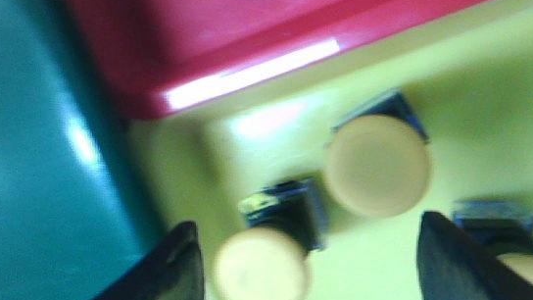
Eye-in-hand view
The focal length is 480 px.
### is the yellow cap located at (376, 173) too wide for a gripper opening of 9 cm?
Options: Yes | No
No

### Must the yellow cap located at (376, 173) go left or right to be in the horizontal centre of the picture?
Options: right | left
left

